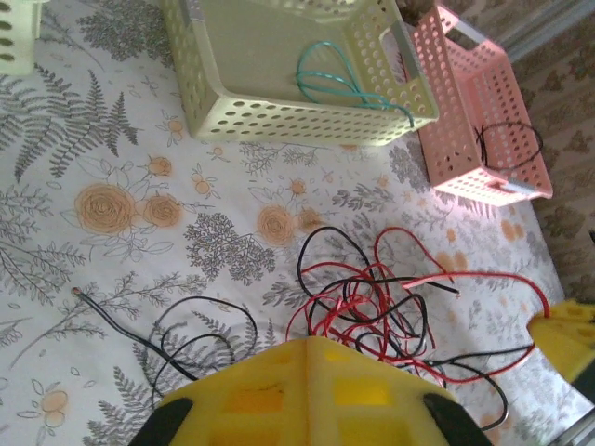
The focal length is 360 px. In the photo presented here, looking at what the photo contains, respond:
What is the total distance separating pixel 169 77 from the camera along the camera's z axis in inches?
13.17

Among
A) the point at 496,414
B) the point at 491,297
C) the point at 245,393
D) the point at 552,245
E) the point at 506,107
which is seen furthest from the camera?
the point at 552,245

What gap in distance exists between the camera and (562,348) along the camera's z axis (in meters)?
0.24

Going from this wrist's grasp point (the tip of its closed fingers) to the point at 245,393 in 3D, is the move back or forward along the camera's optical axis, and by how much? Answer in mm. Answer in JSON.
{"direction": "back", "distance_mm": 21}

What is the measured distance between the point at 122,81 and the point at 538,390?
0.65m

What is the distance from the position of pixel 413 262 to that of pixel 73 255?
1.176ft

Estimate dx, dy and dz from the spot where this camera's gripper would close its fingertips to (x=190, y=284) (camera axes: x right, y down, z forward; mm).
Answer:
(-89, 14, 191)

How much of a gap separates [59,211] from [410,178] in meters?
0.41

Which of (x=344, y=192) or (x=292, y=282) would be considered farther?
(x=344, y=192)

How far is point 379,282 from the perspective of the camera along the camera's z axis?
1.260 ft

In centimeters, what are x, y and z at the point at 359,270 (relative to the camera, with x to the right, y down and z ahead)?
(6.2, 5.0, 38.1)

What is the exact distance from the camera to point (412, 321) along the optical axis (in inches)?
16.29

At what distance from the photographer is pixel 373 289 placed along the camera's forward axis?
379 millimetres

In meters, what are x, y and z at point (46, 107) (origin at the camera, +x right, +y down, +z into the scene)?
(-0.189, -0.087, 0.266)

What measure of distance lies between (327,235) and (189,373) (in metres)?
0.19

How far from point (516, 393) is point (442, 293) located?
0.590 feet

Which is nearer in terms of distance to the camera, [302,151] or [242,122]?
[242,122]

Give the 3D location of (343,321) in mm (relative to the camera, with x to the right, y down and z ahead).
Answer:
(41, 94, 349)

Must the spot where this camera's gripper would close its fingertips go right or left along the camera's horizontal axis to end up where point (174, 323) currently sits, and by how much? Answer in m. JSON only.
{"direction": "left", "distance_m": 0.096}

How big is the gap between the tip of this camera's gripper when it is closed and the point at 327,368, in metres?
0.02

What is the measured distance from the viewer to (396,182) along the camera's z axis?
0.48m

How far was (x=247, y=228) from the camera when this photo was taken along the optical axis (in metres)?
0.33

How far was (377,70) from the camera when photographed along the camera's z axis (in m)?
0.48

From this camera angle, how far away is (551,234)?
741mm

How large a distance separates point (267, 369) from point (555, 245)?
84.6 centimetres

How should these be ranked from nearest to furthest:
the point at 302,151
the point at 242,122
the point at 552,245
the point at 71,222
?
the point at 71,222
the point at 242,122
the point at 302,151
the point at 552,245

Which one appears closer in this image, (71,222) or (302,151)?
(71,222)
